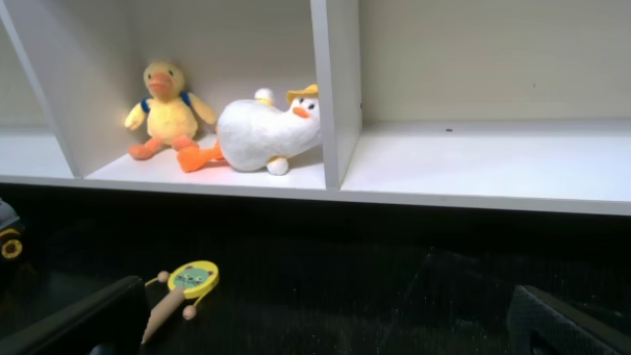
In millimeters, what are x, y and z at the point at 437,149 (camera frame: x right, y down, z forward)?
(137, -31, 384)

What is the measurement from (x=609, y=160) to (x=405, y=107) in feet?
0.751

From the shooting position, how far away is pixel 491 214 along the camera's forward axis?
40.8 cm

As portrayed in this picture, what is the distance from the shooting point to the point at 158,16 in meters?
0.459

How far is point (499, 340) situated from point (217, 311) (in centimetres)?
28.0

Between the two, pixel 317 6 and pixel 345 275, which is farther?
pixel 345 275

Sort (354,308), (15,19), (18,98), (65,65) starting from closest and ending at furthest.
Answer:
1. (354,308)
2. (15,19)
3. (65,65)
4. (18,98)

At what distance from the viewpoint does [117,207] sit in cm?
51.0

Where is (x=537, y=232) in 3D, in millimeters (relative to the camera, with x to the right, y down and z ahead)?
(244, 61, 376)

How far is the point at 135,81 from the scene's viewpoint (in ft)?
1.572

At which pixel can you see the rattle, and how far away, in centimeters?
(182, 287), 32.5 centimeters

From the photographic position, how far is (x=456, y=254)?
35.6cm

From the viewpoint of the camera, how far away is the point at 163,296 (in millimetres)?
333

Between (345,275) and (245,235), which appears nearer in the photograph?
(345,275)

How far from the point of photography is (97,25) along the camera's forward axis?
1.361 feet

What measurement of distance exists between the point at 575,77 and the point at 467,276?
28.4 cm

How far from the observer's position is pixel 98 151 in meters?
0.421

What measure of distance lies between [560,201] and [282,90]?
0.341 m
